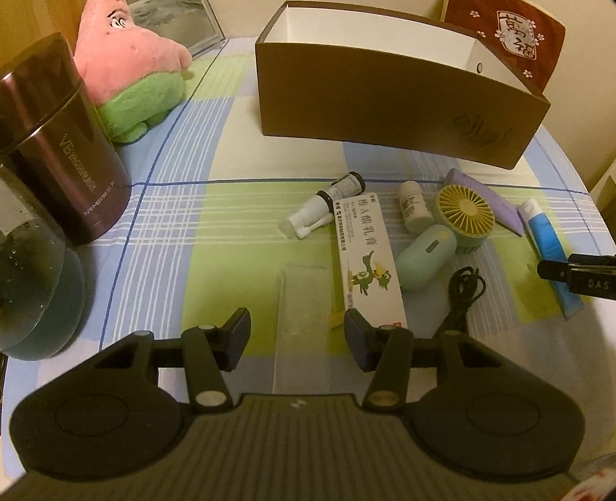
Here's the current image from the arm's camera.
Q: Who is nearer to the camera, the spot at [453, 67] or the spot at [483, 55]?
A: The spot at [453, 67]
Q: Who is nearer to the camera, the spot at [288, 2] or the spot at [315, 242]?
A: The spot at [315, 242]
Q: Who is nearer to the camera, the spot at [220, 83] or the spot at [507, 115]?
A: The spot at [507, 115]
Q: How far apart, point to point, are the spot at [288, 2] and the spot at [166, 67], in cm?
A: 23.6cm
